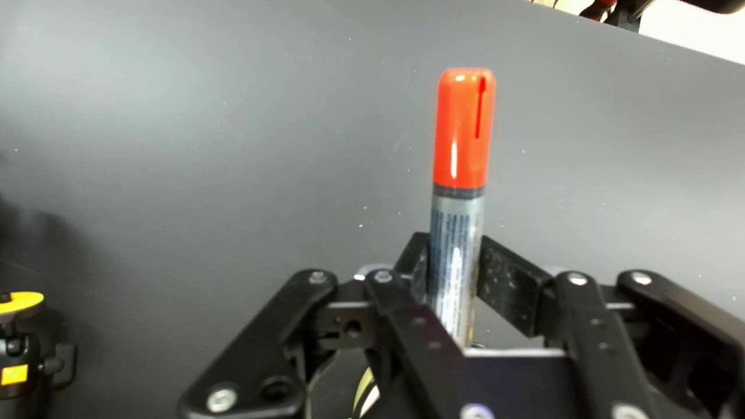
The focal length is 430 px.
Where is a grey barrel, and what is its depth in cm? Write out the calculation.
Pixel: (456, 256)
Edges: (432, 205), (483, 209)
Apparent span = √((483 − 432)² + (209 − 205)²) = 51 px
Actual span ≈ 1.7 cm
Distance from the camera = focal length × actual span ÷ apparent span = 430 × 1.7 ÷ 51 = 14.3 cm
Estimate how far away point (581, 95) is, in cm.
32.4
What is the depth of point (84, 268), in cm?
27.4
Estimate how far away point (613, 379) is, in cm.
7.7
